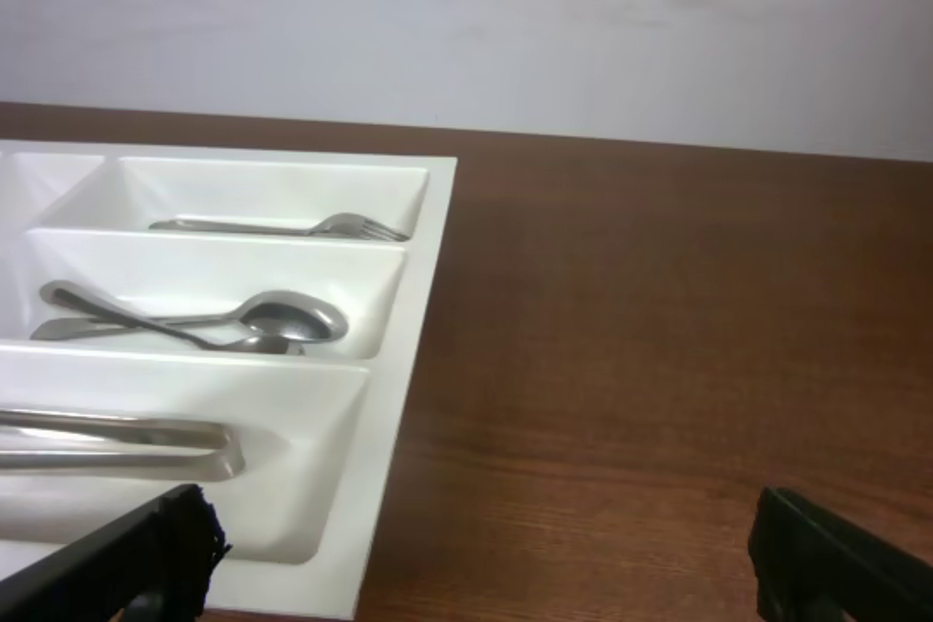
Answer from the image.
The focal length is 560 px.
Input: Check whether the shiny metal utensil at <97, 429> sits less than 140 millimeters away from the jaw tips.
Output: no
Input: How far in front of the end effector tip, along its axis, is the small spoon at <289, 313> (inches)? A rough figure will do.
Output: 10 inches
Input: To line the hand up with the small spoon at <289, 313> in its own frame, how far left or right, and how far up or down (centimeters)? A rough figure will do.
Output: 12 centimeters left, 8 centimeters down
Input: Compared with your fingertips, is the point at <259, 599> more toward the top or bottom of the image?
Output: bottom
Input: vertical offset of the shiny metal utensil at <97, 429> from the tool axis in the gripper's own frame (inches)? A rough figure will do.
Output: 5 inches down
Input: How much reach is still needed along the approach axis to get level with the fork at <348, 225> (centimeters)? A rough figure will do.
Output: 35 centimeters
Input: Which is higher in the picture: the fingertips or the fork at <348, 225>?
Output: the fork at <348, 225>
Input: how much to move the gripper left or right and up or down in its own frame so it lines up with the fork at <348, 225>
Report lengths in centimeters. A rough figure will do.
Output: 10 centimeters left, 5 centimeters down
